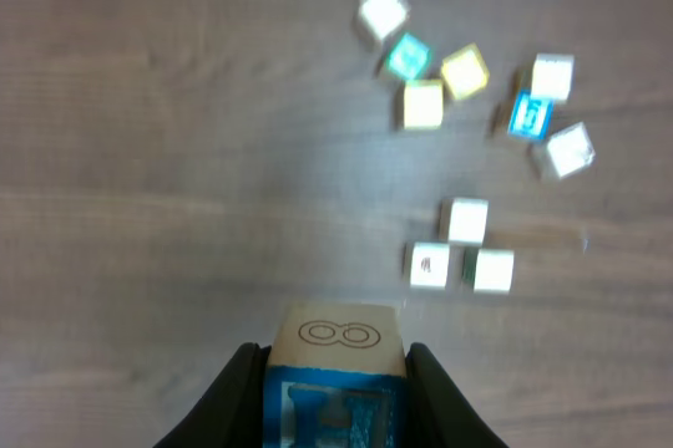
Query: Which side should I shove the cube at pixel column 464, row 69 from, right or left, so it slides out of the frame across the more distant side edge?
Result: Right
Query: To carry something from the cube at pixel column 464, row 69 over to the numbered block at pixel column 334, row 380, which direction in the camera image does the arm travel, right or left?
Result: Left
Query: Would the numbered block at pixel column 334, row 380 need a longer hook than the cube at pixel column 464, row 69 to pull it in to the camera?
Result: No
